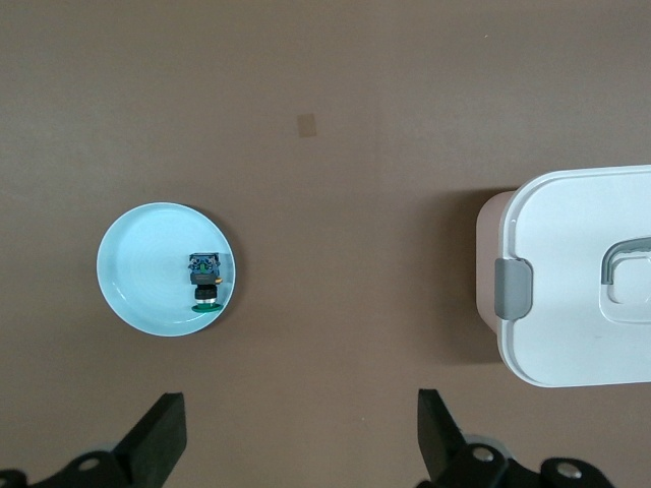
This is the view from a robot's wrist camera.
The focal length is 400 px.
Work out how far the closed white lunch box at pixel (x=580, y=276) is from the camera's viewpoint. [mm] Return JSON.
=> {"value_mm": 407}
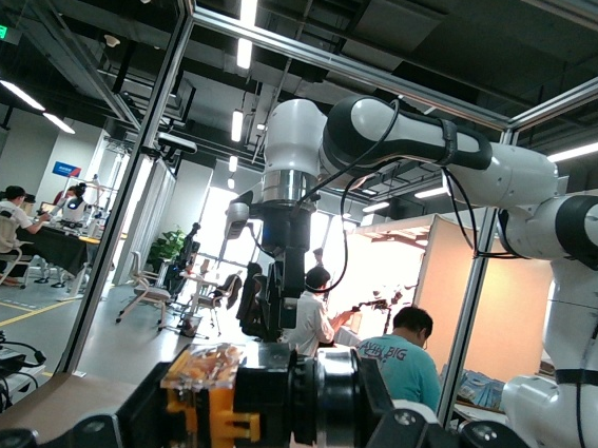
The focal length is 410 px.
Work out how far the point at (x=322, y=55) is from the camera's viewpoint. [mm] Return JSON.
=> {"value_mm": 1327}
